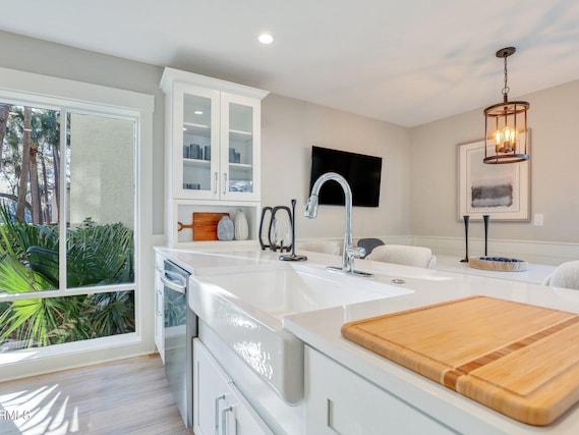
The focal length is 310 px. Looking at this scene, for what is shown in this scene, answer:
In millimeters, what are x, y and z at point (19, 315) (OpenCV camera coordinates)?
(-2035, 737, 2247)

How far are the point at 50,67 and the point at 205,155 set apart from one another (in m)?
1.27

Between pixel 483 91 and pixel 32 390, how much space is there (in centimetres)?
454

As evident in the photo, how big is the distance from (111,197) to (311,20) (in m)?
2.07

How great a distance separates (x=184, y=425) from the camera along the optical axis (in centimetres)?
169

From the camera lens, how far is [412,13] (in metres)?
2.02

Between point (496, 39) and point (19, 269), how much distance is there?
389cm

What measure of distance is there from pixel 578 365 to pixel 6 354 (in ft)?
10.3

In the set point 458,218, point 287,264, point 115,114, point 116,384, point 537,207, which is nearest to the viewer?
point 287,264

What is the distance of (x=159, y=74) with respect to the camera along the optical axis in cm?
264

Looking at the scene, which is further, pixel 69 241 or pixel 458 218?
pixel 458 218

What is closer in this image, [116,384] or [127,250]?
[116,384]

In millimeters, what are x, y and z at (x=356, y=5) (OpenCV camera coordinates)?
(412, -1309, 1940)

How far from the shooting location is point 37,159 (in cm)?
230

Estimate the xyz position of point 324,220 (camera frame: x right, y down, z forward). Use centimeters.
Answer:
(39, 4, 362)

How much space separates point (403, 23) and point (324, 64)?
72 cm

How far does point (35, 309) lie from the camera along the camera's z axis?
229 cm

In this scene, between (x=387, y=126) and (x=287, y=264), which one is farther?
(x=387, y=126)

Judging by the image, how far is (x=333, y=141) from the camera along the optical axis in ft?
12.2

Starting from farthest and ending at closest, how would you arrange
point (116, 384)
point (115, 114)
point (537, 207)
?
point (537, 207) → point (115, 114) → point (116, 384)

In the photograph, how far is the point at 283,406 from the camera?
29.8 inches

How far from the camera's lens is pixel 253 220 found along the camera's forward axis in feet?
9.26

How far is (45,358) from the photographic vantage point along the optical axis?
218 centimetres
